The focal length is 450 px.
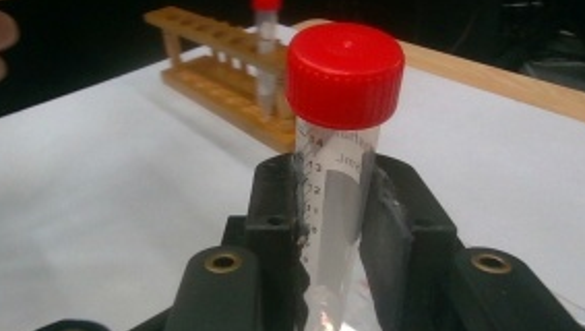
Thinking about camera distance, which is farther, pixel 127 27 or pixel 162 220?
pixel 127 27

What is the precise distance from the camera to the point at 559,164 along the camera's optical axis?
0.36 metres

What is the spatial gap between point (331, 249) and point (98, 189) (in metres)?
0.34

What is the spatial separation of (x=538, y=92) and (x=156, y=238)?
16.77 inches

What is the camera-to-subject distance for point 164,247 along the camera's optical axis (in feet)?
1.05

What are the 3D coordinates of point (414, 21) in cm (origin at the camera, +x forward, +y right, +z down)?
(158.5, 42.8, -50.5)

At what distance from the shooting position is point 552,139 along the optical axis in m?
0.39

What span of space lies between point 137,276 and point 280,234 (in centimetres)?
25.7

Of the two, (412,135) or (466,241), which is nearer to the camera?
(466,241)

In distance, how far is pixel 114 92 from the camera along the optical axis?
0.54m

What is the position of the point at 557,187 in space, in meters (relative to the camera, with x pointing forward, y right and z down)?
(0.337, 0.198, 0.016)

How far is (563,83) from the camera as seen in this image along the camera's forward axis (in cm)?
170.5

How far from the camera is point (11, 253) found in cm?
32.8

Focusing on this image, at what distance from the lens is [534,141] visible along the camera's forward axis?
1.267 feet

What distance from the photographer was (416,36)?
1.61 metres

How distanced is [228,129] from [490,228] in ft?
0.84

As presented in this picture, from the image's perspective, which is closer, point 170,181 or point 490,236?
point 490,236
